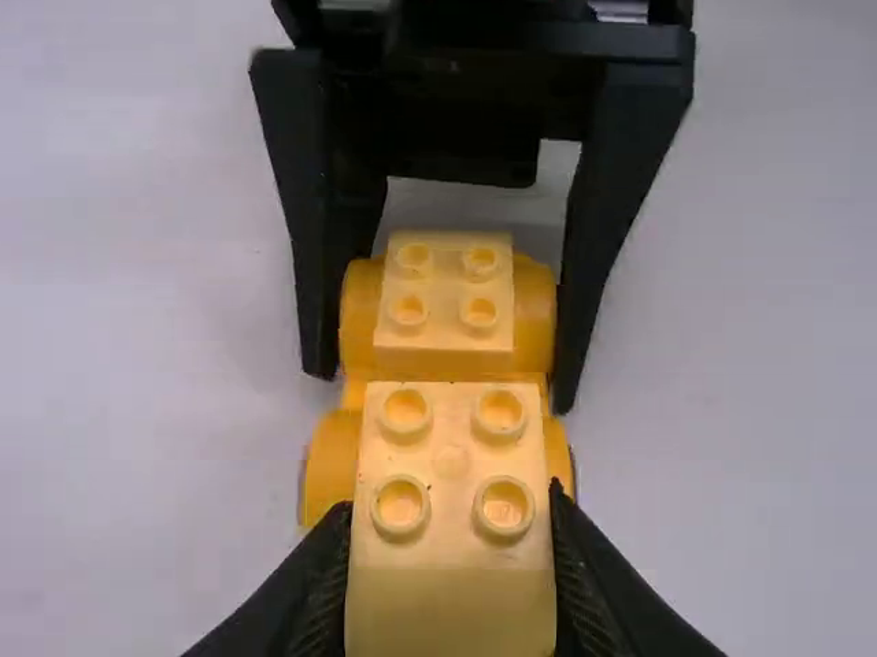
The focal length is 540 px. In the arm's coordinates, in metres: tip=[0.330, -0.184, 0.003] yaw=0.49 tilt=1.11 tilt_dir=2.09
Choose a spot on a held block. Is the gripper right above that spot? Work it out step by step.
Held block: at (448, 546)
Going straight down, the gripper lands at: (452, 527)
Error right in the image ~ 0.000 m
Error up in the image ~ -0.007 m
Image right, in the arm's axes = (cos(yaw), sin(yaw)) = (cos(0.49), sin(0.49)) = (0.882, 0.471)
Image up, in the arm's axes = (-sin(yaw), cos(yaw)) = (-0.471, 0.882)
Move = error right * image right + error up * image up = 0.000 * (0.882, 0.471) + (-0.007) * (-0.471, 0.882) = (0.003, -0.006) m
New position = tip + move = (0.330, -0.184) + (0.003, -0.006) = (0.333, -0.190) m
Distance to move = sqrt(0.003**2 + (-0.006)**2) = 0.007 m
Lined up (within 0.02 m)? 0.007 < 0.02, so yes
